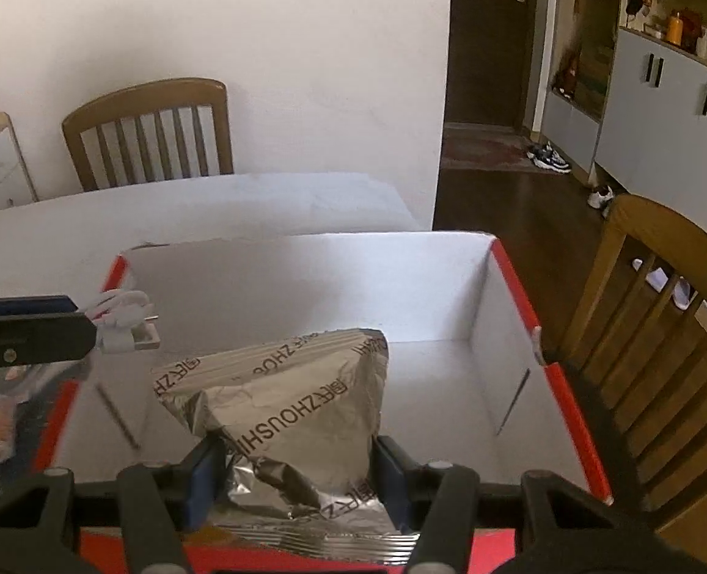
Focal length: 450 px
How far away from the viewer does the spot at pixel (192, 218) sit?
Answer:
0.537 m.
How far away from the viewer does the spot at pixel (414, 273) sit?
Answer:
0.339 m.
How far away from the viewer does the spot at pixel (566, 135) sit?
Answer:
2.486 m.
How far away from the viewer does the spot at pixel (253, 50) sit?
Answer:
1.064 m.
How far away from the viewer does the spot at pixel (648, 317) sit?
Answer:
0.627 m.
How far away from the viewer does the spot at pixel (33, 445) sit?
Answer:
0.287 m.
